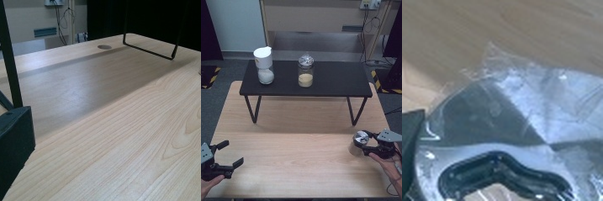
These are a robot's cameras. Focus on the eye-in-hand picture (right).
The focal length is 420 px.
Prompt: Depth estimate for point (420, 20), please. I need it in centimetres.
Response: approximately 39.9 centimetres

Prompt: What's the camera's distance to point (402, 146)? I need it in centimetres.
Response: approximately 8.5 centimetres

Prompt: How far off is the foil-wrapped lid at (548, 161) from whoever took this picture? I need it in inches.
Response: approximately 3.4 inches

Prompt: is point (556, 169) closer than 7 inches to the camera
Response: yes

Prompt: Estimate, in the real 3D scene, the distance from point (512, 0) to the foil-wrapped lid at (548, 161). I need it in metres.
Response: approximately 0.358 metres

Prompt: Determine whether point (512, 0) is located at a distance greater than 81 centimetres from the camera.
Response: no

